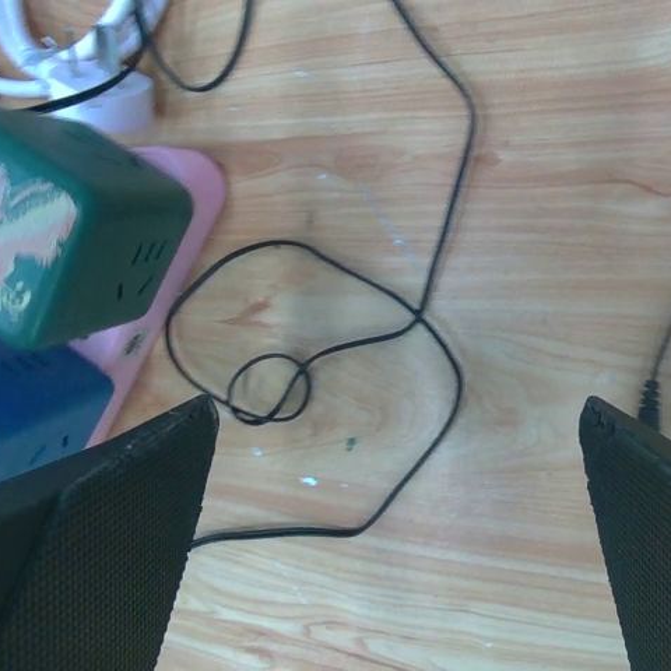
Looking down the gripper's axis, the fingertips are behind the green charger plug by 1.8 in.
In this image, the green charger plug sits on the gripper's left.
